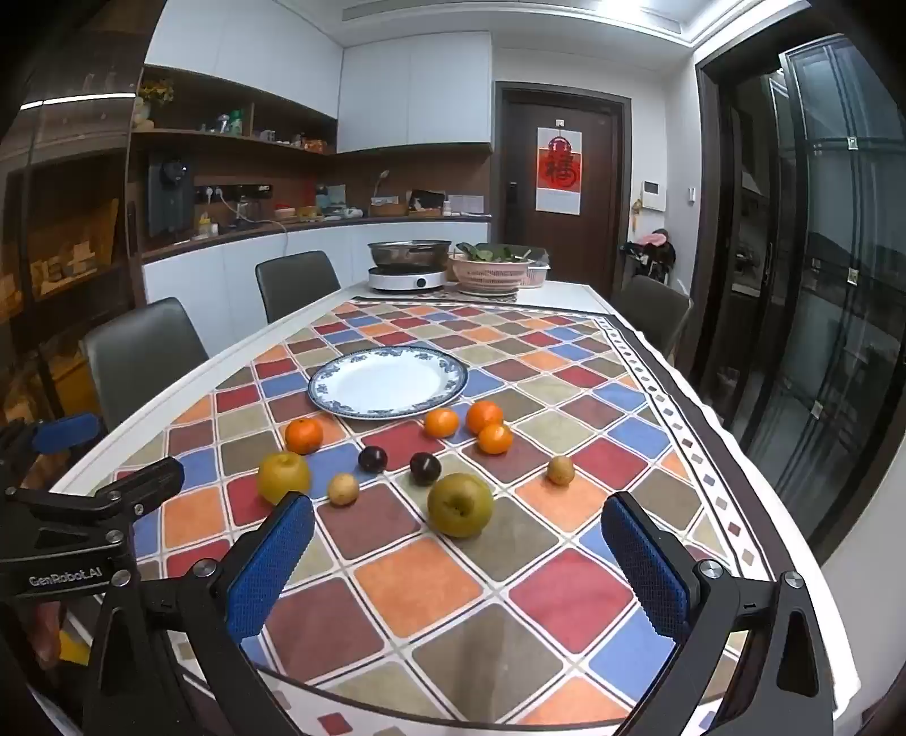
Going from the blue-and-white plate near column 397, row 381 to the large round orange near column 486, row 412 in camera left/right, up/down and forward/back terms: 11 cm right, 3 cm down and 11 cm back.
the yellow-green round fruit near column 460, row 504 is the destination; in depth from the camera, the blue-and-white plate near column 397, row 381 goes closer
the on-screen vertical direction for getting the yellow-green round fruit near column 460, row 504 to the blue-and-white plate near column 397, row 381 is up
